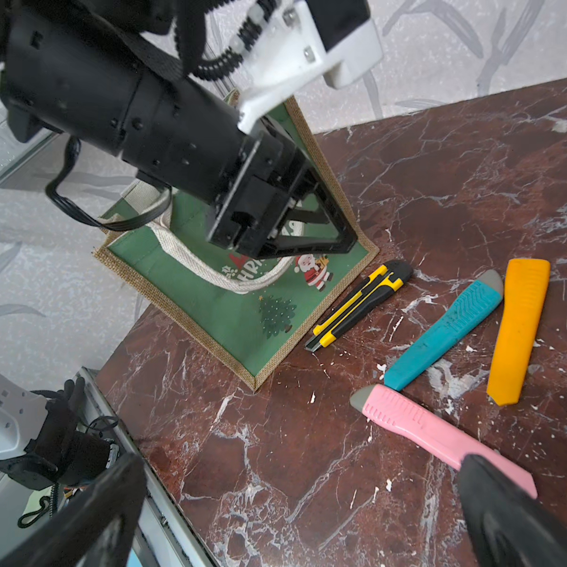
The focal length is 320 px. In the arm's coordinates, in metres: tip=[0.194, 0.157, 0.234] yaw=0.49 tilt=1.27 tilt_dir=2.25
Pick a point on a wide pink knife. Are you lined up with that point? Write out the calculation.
Wide pink knife: at (377, 400)
Going straight down, the gripper lands at: (456, 552)
Error right in the image ≈ -0.038 m
Error up in the image ≈ 0.112 m
Image right, in the arm's axes = (cos(yaw), sin(yaw)) = (cos(0.49), sin(0.49)) = (0.882, 0.471)
Image up, in the arm's axes = (-sin(yaw), cos(yaw)) = (-0.471, 0.882)
Move = error right × image right + error up × image up = -0.038 × (0.882, 0.471) + 0.112 × (-0.471, 0.882) = (-0.086, 0.081) m
Target = tip + move = (0.194, 0.157) + (-0.086, 0.081) = (0.108, 0.238) m
Length of the move = √((-0.086)² + 0.081²) = 0.118 m
Lined up (within 0.02 m)? 0.118 ≥ 0.02, so no
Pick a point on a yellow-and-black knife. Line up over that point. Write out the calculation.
Yellow-and-black knife: at (377, 288)
Going straight down, the gripper lands at: (456, 552)
Error right in the image ≈ -0.015 m
Error up in the image ≈ 0.239 m
Image right, in the arm's axes = (cos(yaw), sin(yaw)) = (cos(0.49), sin(0.49)) = (0.882, 0.471)
Image up, in the arm's axes = (-sin(yaw), cos(yaw)) = (-0.471, 0.882)
Move = error right × image right + error up × image up = -0.015 × (0.882, 0.471) + 0.239 × (-0.471, 0.882) = (-0.126, 0.204) m
Target = tip + move = (0.194, 0.157) + (-0.126, 0.204) = (0.068, 0.361) m
Length of the move = √((-0.126)² + 0.204²) = 0.240 m
Lined up to begin with (within 0.02 m)? 0.240 ≥ 0.02, so no
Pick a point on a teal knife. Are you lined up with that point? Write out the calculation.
Teal knife: at (477, 302)
Going straight down, the gripper lands at: (456, 552)
Error right in the image ≈ 0.080 m
Error up in the image ≈ 0.182 m
Image right, in the arm's axes = (cos(yaw), sin(yaw)) = (cos(0.49), sin(0.49)) = (0.882, 0.471)
Image up, in the arm's axes = (-sin(yaw), cos(yaw)) = (-0.471, 0.882)
Move = error right × image right + error up × image up = 0.080 × (0.882, 0.471) + 0.182 × (-0.471, 0.882) = (-0.015, 0.198) m
Target = tip + move = (0.194, 0.157) + (-0.015, 0.198) = (0.179, 0.355) m
Length of the move = √((-0.015)² + 0.198²) = 0.199 m
Lined up (within 0.02 m)? 0.199 ≥ 0.02, so no
